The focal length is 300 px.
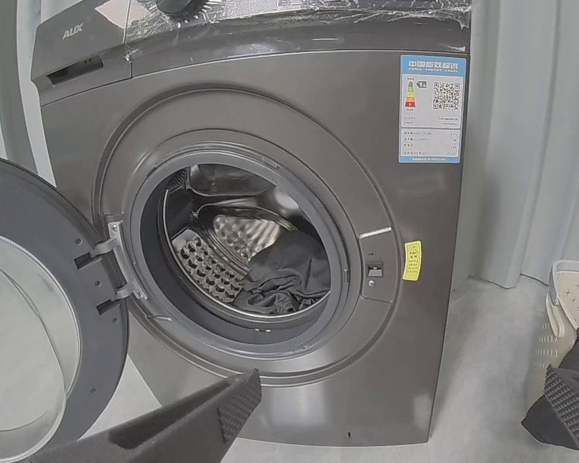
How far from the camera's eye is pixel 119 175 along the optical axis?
416mm

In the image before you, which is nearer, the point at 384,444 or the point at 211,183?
the point at 384,444

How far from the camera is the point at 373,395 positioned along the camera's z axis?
1.507 ft

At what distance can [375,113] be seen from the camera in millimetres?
280

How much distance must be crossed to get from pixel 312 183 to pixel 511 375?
729mm

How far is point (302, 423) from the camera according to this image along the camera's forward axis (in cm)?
54.2

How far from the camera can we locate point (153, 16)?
29.5cm

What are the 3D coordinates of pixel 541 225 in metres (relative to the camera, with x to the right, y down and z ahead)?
(0.852, -0.015, 0.794)

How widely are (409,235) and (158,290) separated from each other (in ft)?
1.263

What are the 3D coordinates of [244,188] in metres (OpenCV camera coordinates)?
(-0.102, -0.095, 0.691)

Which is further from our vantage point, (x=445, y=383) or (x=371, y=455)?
(x=445, y=383)

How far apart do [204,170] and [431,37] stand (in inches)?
22.84

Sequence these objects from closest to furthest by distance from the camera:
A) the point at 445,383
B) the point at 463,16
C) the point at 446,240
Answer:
the point at 463,16 < the point at 446,240 < the point at 445,383

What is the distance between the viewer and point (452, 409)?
1.883 feet

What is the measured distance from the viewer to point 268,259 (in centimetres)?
60.2

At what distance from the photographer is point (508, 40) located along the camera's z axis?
61.5 centimetres

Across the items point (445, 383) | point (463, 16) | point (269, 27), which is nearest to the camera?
point (463, 16)

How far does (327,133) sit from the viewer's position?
30.7 centimetres

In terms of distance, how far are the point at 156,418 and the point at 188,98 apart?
33.9 centimetres

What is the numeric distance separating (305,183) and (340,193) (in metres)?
0.040

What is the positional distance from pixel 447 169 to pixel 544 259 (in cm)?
92.8

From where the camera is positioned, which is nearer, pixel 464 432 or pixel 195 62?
pixel 195 62

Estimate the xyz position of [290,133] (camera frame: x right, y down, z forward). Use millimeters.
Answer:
(-3, -105, 322)
